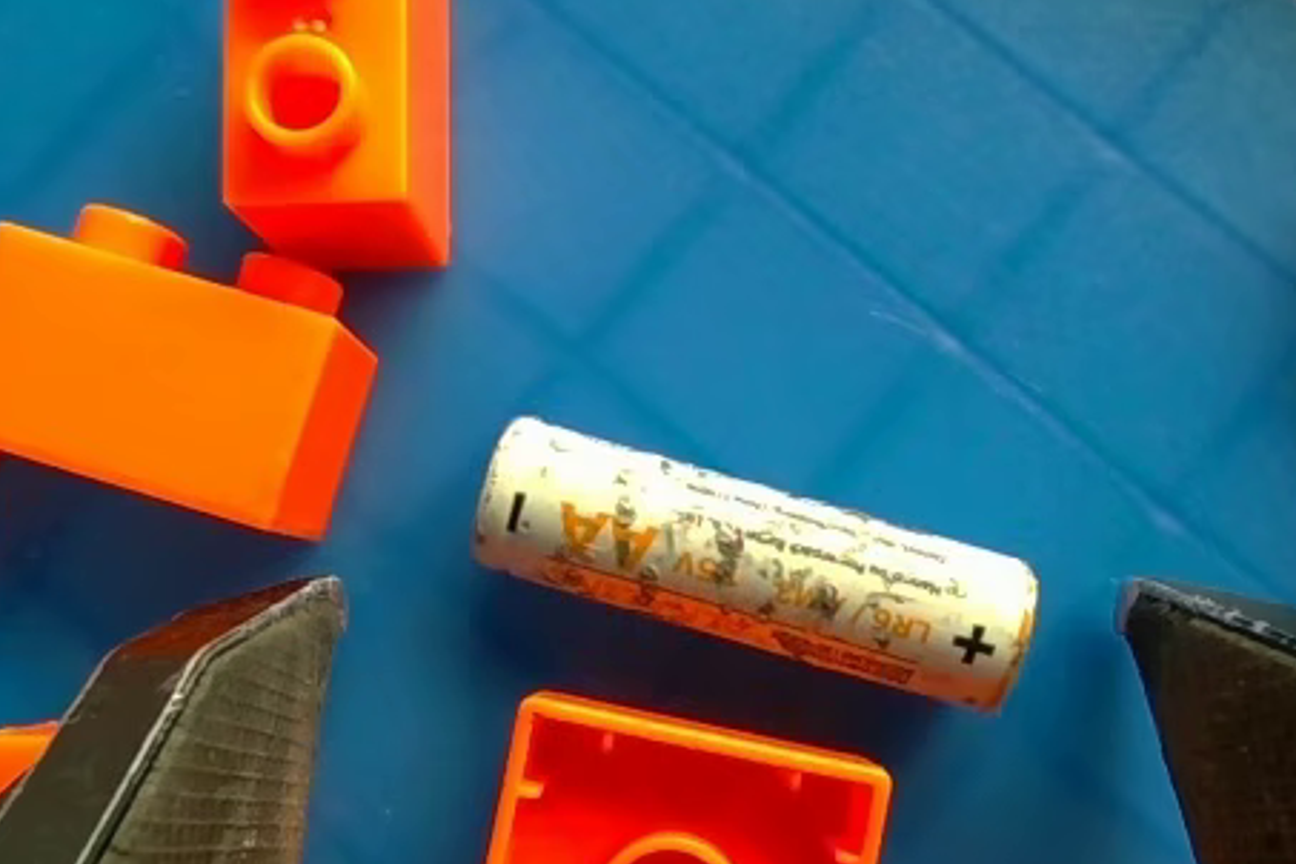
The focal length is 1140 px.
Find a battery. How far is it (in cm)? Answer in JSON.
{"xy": [745, 562], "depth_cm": 9.3}
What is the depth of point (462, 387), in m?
0.112
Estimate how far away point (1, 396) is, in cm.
9.3
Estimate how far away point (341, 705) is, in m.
0.108
